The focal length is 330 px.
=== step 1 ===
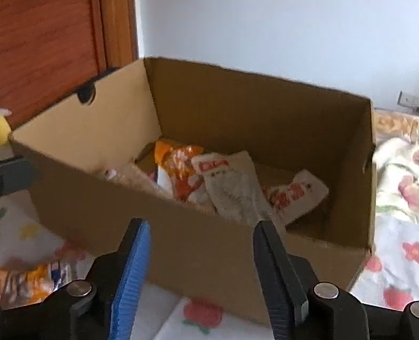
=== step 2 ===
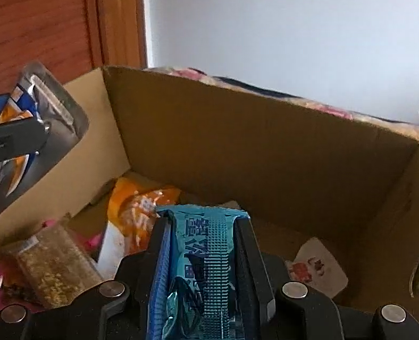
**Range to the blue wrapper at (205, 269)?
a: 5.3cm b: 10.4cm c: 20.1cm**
b

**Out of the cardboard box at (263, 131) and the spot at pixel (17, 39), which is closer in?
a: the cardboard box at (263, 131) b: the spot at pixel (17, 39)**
a

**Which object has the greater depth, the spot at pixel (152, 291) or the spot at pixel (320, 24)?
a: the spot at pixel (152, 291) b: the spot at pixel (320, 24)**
b

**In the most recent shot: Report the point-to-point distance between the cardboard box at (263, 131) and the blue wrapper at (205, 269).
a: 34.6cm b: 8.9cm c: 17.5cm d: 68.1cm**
c

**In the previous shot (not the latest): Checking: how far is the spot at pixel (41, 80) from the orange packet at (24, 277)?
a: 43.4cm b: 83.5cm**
b

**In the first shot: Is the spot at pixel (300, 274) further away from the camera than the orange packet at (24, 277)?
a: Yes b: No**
b

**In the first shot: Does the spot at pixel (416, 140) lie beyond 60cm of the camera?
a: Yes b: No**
a

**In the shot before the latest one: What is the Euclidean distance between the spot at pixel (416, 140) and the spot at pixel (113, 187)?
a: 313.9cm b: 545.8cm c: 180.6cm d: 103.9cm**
d

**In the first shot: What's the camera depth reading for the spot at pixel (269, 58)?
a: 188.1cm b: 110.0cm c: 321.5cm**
a

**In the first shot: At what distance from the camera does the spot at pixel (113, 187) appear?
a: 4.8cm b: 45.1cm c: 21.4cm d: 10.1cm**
c

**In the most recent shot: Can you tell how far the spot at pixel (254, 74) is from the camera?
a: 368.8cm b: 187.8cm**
b

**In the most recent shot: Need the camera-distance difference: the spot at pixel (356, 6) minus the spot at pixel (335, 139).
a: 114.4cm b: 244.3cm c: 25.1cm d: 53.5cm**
a

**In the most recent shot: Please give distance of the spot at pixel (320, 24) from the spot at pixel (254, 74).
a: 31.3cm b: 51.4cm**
b

